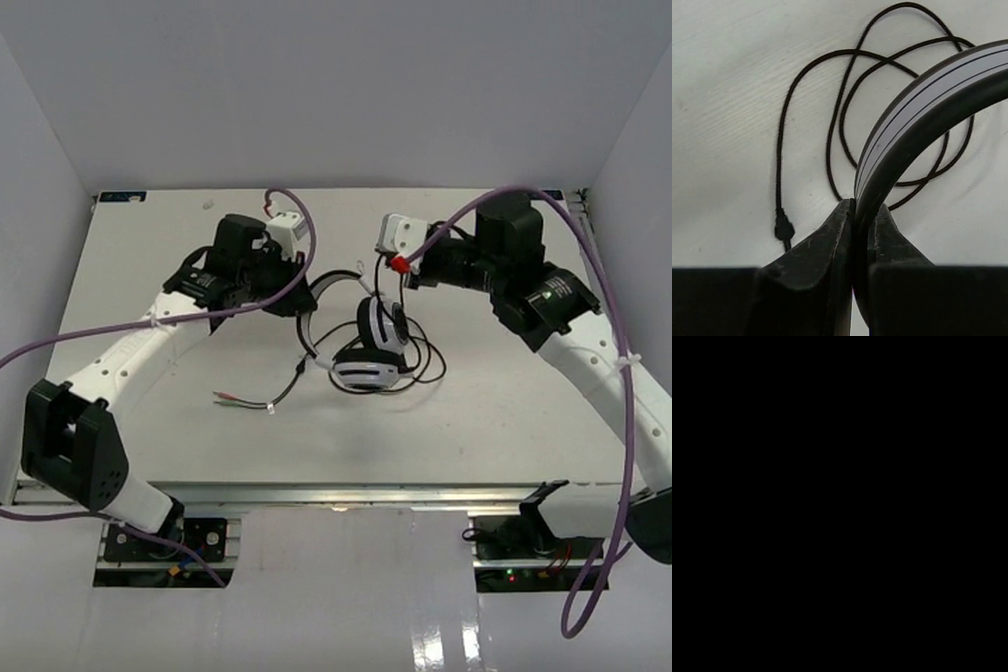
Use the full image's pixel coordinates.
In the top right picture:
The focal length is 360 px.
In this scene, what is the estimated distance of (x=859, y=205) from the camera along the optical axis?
0.380 feet

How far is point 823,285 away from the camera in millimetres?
67

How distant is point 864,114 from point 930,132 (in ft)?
0.778

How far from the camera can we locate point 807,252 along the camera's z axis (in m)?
0.093

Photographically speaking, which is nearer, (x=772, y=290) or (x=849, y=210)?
(x=772, y=290)

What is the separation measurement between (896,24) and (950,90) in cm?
26.2

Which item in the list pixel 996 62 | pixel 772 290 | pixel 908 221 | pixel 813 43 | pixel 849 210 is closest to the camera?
pixel 772 290

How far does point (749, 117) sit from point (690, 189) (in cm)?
7.4

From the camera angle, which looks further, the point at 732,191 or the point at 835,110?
the point at 835,110

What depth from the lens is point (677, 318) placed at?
0.033 meters

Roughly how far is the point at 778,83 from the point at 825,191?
0.103 meters

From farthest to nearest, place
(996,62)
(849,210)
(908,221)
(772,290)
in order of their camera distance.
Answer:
(908,221), (849,210), (996,62), (772,290)

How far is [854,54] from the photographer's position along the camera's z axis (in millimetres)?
328

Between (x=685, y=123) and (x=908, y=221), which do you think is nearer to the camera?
(x=685, y=123)

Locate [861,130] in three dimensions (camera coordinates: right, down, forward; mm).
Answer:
(20, -35, 336)

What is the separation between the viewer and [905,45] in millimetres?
347

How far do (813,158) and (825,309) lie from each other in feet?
0.859

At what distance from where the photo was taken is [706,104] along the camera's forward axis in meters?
0.299

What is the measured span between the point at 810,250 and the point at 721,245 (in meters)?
0.233

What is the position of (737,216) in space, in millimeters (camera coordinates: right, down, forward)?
(-85, 41, 307)

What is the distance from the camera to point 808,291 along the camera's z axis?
0.053m

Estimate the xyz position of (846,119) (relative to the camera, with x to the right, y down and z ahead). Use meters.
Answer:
(0.007, -0.045, 0.332)

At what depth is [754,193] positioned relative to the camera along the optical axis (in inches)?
12.22
